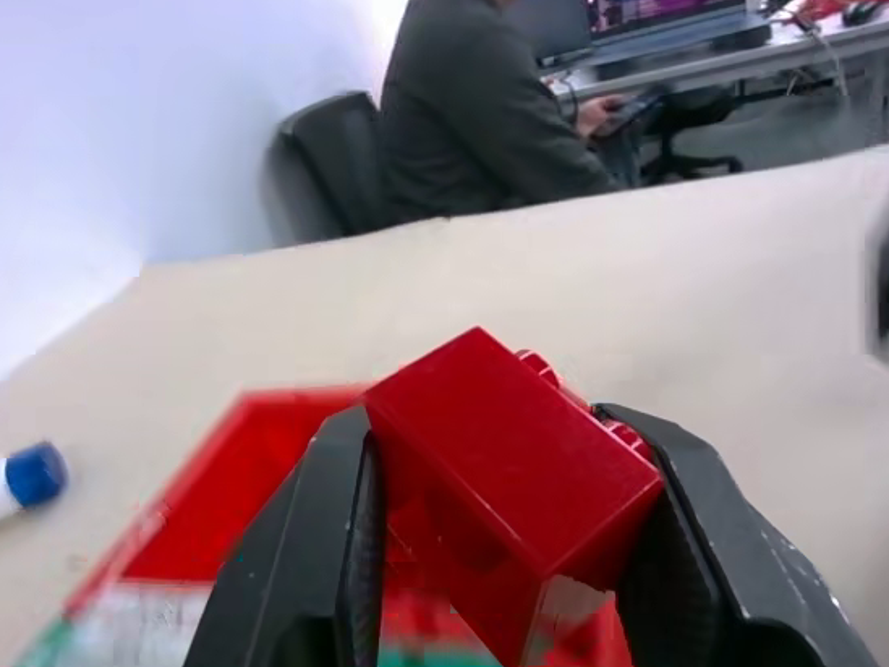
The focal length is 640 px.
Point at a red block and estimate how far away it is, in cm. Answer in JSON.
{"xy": [520, 501], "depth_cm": 7.3}
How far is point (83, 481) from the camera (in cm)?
43.1
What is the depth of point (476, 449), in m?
0.08
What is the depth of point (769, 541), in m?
0.07
